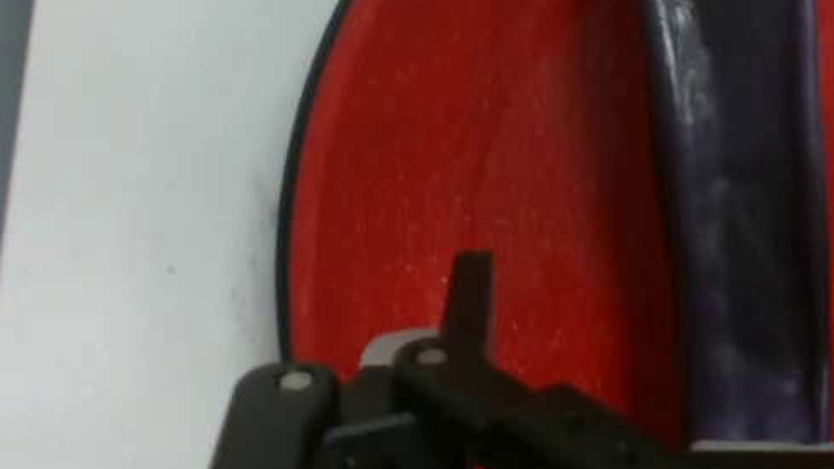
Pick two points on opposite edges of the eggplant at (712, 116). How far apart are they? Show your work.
Physical span ≈ 3.2 cm
Edges: (655, 123), (818, 104)
Apparent span = √((818 − 655)² + (123 − 104)²) = 164 px
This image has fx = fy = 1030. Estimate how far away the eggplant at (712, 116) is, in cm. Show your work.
Distance = focal length × physical span / apparent span = 1030 × 3.2 / 164 = 20.1 cm
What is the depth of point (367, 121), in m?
0.227
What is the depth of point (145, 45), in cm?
25.6
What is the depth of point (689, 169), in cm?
20.6
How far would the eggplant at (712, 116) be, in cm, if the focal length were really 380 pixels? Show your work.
Distance = focal length × physical span / apparent span = 380 × 3.2 / 164 = 7.4 cm
